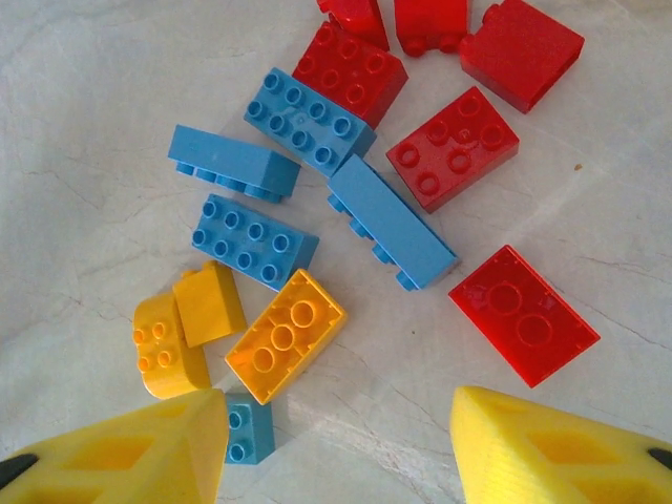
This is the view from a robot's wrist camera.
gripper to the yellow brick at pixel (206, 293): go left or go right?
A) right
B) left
B
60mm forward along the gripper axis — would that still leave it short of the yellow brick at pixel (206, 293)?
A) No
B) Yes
B
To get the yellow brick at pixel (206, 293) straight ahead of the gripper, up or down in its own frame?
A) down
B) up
A
